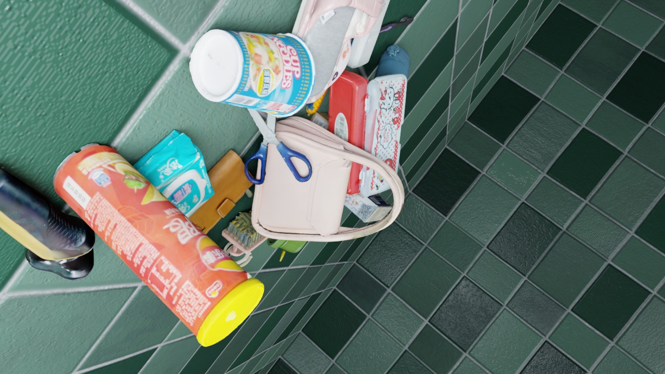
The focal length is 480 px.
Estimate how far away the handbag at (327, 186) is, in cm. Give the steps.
Edges: (250, 180), (401, 180)
Actual size parallel to the image plane ~ 23.8 cm
Size in the image = 401 - 250 = 151 px
Distance = focal length * actual size / size in the image = 480 * 23.8 / 151 = 75.7 cm
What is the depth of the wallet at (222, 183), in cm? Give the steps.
Edges: (243, 162), (191, 221)
Actual size parallel to the image plane ~ 11.8 cm
Size in the image = sqrt((243 - 191)**2 + (221 - 162)**2) = 79 px
Distance = focal length * actual size / size in the image = 480 * 11.8 / 79 = 71.7 cm
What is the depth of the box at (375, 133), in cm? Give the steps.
Edges: (375, 77), (367, 197)
Actual size parallel to the image plane ~ 19.8 cm
Size in the image = sqrt((375 - 367)**2 + (197 - 77)**2) = 120 px
Distance = focal length * actual size / size in the image = 480 * 19.8 / 120 = 79.2 cm
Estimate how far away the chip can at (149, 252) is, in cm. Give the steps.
Edges: (69, 154), (241, 324)
Actual size parallel to the image plane ~ 22.3 cm
Size in the image = sqrt((241 - 69)**2 + (324 - 154)**2) = 242 px
Distance = focal length * actual size / size in the image = 480 * 22.3 / 242 = 44.2 cm
